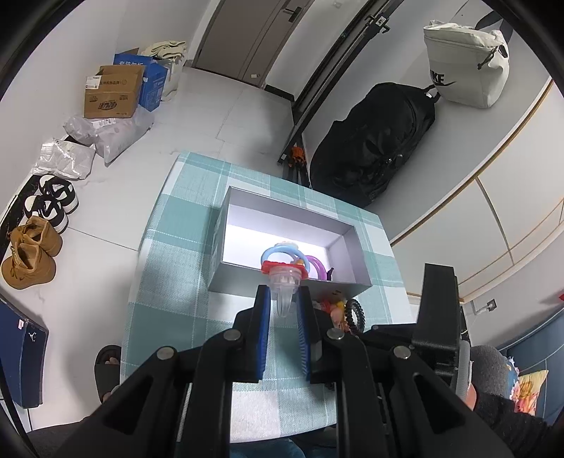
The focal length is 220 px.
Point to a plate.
Can't see any plate.
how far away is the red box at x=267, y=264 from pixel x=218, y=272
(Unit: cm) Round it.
Not in frame.
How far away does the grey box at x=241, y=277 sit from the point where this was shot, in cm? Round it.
19cm.
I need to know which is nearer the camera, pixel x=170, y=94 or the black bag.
The black bag.
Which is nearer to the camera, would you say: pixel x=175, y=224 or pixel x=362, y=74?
Pixel x=175, y=224.
